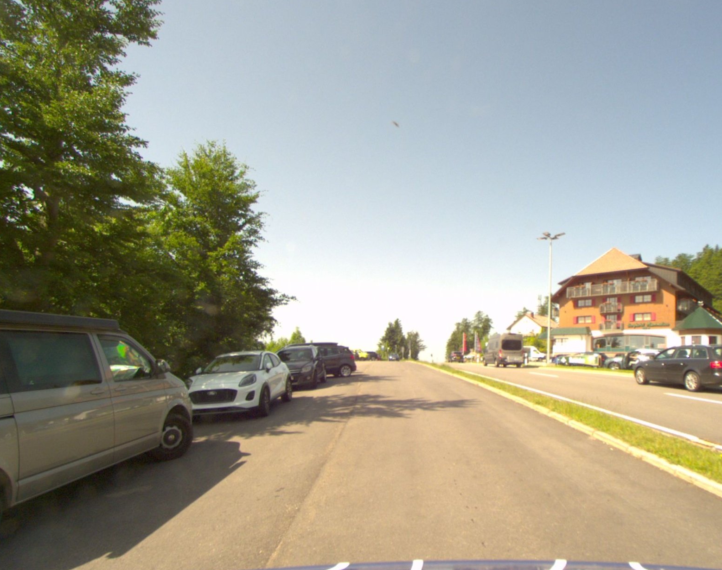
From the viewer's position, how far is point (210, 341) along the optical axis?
15.6 meters

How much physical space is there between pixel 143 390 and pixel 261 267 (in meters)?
13.0

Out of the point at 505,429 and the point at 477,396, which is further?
the point at 477,396

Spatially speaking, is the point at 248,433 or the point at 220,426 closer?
the point at 248,433

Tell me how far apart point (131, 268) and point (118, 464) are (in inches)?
246

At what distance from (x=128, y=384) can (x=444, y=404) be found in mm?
7537

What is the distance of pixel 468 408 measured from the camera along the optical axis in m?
10.0

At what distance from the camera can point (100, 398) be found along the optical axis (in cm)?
507

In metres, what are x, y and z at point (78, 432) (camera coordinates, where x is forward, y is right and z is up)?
(4.64, -2.87, -1.56)

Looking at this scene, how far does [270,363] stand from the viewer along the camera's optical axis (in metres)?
11.5

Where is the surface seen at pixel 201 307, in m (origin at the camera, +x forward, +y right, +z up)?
(15.77, -5.40, -0.87)

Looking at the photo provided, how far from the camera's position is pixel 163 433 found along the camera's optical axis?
6.11m

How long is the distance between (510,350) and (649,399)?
2006 cm

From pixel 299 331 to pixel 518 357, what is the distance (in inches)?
1539

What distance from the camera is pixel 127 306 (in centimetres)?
1205

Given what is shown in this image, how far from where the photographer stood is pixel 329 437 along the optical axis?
295 inches

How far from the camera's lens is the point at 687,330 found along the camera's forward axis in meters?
54.5

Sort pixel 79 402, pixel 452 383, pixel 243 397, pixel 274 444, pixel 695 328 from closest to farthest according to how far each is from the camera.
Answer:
pixel 79 402
pixel 274 444
pixel 243 397
pixel 452 383
pixel 695 328

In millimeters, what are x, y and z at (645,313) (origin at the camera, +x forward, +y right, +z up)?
(60575, 44667, -4221)

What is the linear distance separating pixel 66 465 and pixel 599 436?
22.7 feet

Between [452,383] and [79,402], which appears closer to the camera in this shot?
[79,402]

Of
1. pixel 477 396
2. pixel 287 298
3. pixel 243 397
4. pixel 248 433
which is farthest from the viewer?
pixel 287 298

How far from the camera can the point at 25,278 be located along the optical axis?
8213 millimetres
